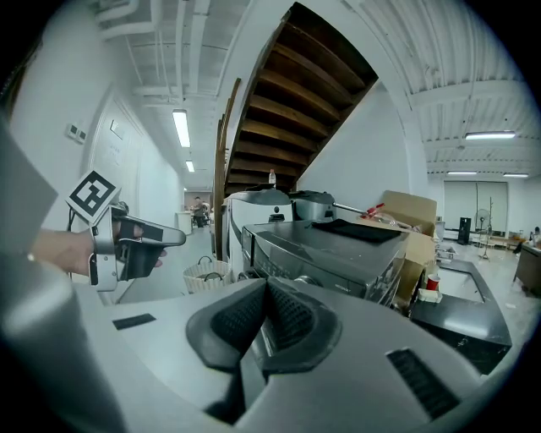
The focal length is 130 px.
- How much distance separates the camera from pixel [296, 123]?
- 130 cm
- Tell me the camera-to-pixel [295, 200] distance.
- 147 cm
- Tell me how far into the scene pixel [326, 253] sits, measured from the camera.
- 27 cm
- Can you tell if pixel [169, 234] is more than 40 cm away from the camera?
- No
